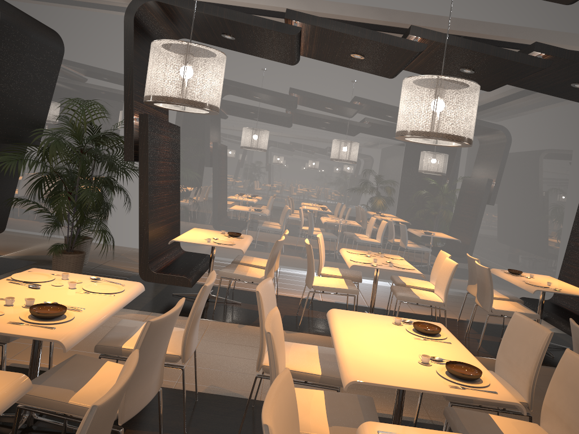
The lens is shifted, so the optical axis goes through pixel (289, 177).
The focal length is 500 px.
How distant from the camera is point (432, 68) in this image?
5944 mm

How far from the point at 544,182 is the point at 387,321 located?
5.95m

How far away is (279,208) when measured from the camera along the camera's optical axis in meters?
7.99

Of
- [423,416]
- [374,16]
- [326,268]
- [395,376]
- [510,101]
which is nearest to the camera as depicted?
[395,376]

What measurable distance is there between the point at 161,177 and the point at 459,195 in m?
4.81

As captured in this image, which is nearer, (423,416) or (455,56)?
(423,416)

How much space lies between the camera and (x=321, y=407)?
95.5 inches

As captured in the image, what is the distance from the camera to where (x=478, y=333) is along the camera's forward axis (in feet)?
19.2

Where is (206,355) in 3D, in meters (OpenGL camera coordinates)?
(-0.68, -1.46, -4.10)

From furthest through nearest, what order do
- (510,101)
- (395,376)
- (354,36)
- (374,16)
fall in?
(510,101) → (374,16) → (354,36) → (395,376)

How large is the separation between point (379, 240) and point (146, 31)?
4704 mm

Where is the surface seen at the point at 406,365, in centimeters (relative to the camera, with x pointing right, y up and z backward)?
(57, -91, -242)

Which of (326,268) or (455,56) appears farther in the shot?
(326,268)

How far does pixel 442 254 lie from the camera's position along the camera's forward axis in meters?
6.10

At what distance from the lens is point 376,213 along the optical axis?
26.2ft

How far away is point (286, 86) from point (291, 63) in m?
1.73

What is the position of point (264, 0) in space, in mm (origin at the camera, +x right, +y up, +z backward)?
(-362, 2545, -7191)

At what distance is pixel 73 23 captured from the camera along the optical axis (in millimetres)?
7989

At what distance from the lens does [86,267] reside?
256 inches

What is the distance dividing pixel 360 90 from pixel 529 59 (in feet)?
10.7

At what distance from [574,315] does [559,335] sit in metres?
0.72

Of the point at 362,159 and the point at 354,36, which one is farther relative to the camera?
the point at 362,159

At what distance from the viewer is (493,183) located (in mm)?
7962
